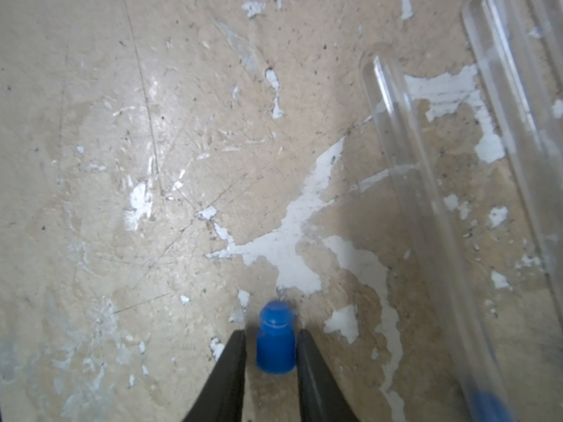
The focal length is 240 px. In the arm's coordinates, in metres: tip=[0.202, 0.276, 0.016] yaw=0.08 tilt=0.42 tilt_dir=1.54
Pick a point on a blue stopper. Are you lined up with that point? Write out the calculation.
Blue stopper: pixel (274, 336)
Spot straight below the gripper: (271, 345)
Gap right in the image ≈ 0.001 m
Gap up in the image ≈ 0.007 m
Image right, in the arm's axes = (cos(yaw), sin(yaw)) = (cos(0.08), sin(0.08)) = (0.997, 0.080)
Image up, in the arm's axes = (-sin(yaw), cos(yaw)) = (-0.080, 0.997)
Move = gap right × image right + gap up × image up = 0.001 × (0.997, 0.080) + 0.007 × (-0.080, 0.997) = (0.000, 0.007) m
Target = tip + move = (0.202, 0.276) + (0.000, 0.007) = (0.202, 0.283) m
Length of the move = √(0.000² + 0.007²) = 0.007 m
Lined up (within 0.02 m)? 0.007 < 0.02, so yes
